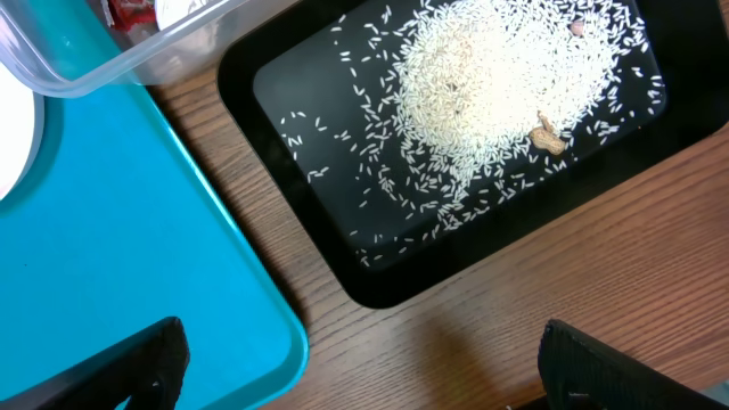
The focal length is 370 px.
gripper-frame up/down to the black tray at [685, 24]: up 78 mm
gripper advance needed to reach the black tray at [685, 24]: 182 mm
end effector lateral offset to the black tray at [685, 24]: right 199 mm
